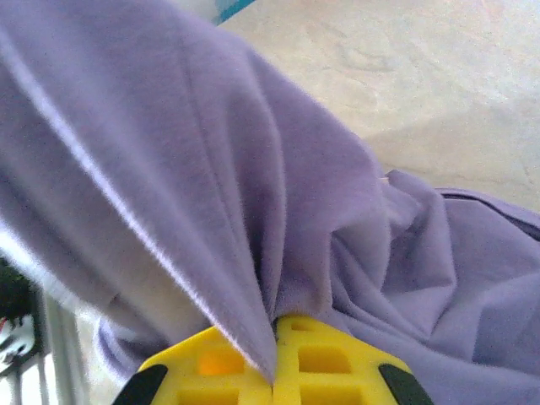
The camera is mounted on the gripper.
[request] What's the distance to the t-shirt @ (253, 170) from the camera position?
[reply] About 7.5 cm
[request] The surface at (474, 66) and the t-shirt @ (253, 170): distance?
[reply] About 39.2 cm
[request] need distance the surface at (87, 386) to the surface at (317, 57)
[reply] About 46.7 cm
